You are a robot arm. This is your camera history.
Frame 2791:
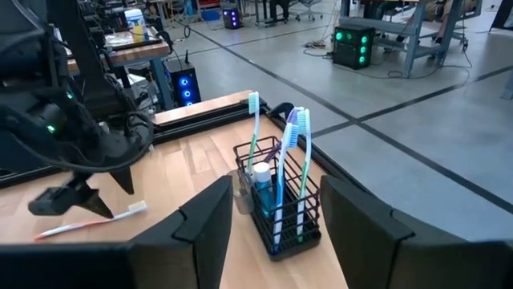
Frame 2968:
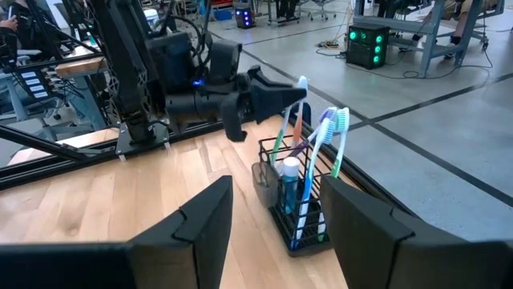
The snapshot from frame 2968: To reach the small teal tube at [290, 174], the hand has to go right.
